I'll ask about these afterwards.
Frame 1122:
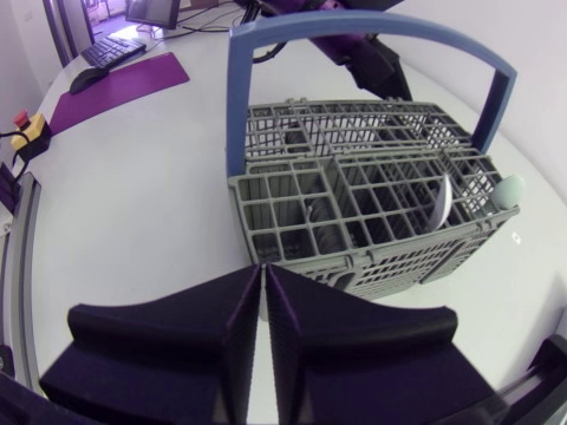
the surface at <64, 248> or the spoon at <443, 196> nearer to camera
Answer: The spoon at <443, 196>
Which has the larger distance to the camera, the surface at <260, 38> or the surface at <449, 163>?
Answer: The surface at <449, 163>
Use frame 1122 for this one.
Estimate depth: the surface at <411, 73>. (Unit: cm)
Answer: About 56.5 cm
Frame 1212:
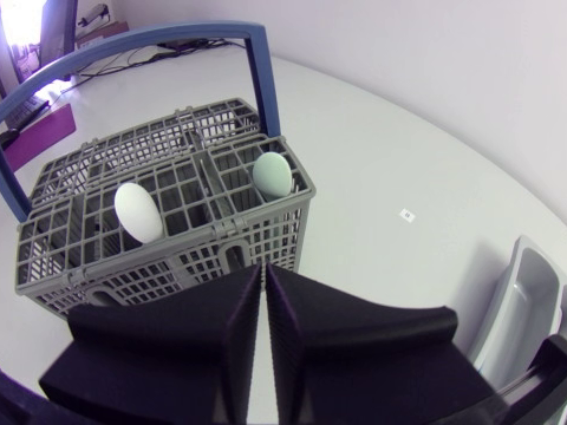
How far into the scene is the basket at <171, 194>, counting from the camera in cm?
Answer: About 15.8 cm
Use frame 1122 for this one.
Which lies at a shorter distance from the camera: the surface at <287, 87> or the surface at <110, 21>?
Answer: The surface at <287, 87>
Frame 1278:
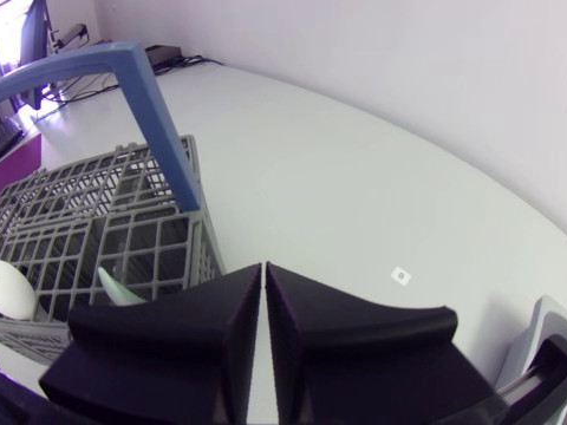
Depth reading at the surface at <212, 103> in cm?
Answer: About 49.6 cm
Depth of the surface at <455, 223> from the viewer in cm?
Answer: About 27.8 cm
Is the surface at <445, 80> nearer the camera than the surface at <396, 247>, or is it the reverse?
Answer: The surface at <396, 247>
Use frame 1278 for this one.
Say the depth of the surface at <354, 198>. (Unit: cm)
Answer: About 30.9 cm
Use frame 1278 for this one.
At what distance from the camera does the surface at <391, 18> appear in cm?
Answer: About 31.8 cm
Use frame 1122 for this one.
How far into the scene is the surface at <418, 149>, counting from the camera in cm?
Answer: About 19.0 cm
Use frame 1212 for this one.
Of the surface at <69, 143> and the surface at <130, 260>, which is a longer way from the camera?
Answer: The surface at <69, 143>
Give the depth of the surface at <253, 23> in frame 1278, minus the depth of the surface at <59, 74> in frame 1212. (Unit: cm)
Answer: 42.2 cm
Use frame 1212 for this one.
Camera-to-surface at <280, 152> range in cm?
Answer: About 18.5 cm
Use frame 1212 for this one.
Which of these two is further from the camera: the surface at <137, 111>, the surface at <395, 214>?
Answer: The surface at <137, 111>
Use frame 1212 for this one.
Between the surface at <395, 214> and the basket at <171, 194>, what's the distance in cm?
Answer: About 25.6 cm
